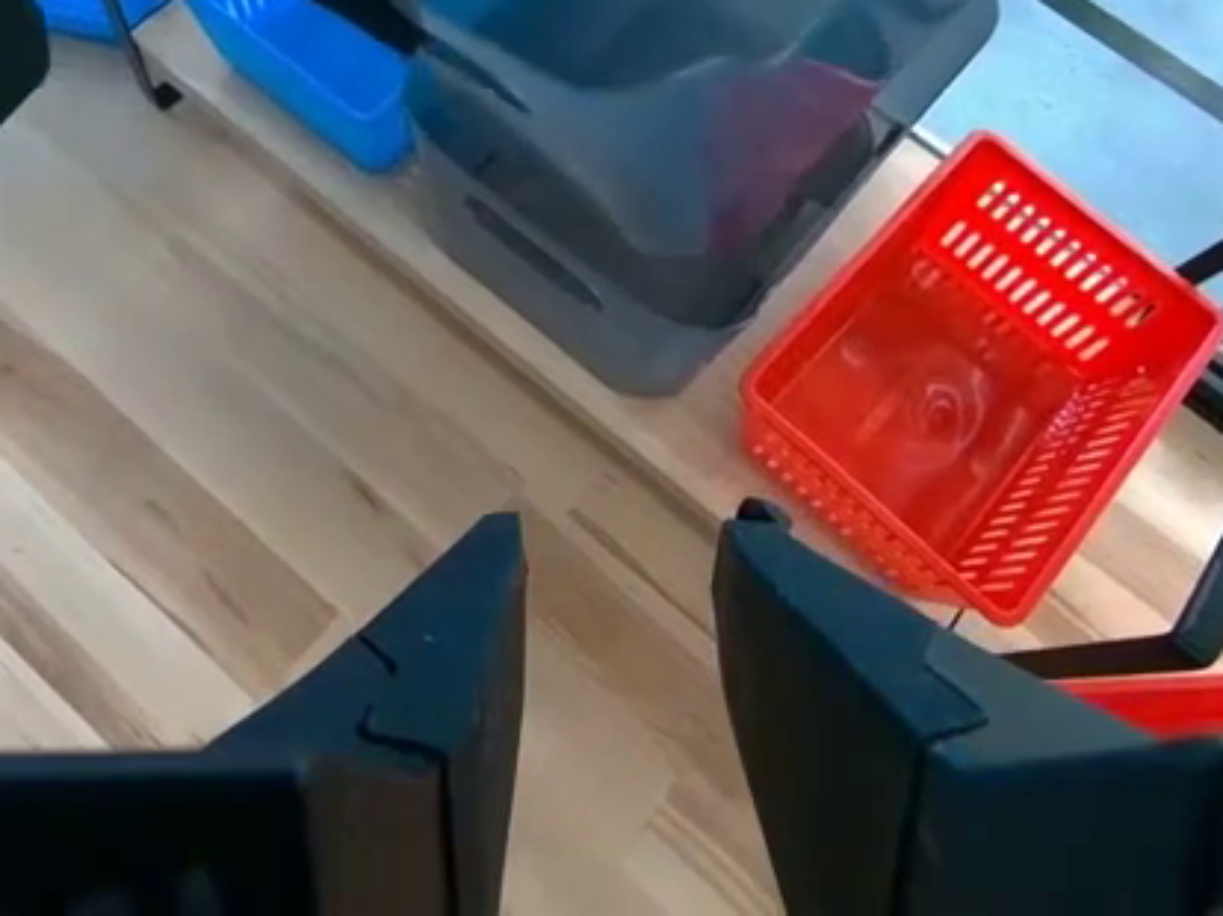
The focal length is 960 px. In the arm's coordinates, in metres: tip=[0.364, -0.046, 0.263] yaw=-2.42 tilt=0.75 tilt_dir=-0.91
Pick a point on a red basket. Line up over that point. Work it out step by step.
Red basket: pixel (967, 388)
Going straight down, the gripper lands at: (521, 713)
Error right in the picture ~ 0.182 m
Error up in the picture ~ 0.129 m
Picture right, in the arm's axes = (cos(yaw), sin(yaw)) = (cos(-2.42), sin(-2.42)) = (-0.751, -0.661)
Picture up, in the arm's axes = (-sin(yaw), cos(yaw)) = (0.661, -0.751)
Move = error right * picture right + error up * picture up = 0.182 * (-0.751, -0.661) + 0.129 * (0.661, -0.751) = (-0.051, -0.217) m
Goal = tip + move = (0.364, -0.046) + (-0.051, -0.217) = (0.313, -0.263) m
Length of the move = sqrt((-0.051)**2 + (-0.217)**2) = 0.223 m
Lined up before the move (within 0.02 m)? 0.223 >= 0.02, so no
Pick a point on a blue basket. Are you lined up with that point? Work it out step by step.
Blue basket: pixel (311, 87)
Going straight down, the gripper lands at: (521, 713)
Error right in the picture ~ -0.083 m
Error up in the picture ~ 0.206 m
Picture right, in the arm's axes = (cos(yaw), sin(yaw)) = (cos(-2.42), sin(-2.42)) = (-0.751, -0.661)
Picture up, in the arm's axes = (-sin(yaw), cos(yaw)) = (0.661, -0.751)
Move = error right * picture right + error up * picture up = -0.083 * (-0.751, -0.661) + 0.206 * (0.661, -0.751) = (0.198, -0.100) m
Goal = tip + move = (0.364, -0.046) + (0.198, -0.100) = (0.562, -0.146) m
Length of the move = sqrt(0.198**2 + (-0.100)**2) = 0.222 m
Lined up (within 0.02 m)? 0.222 >= 0.02, so no
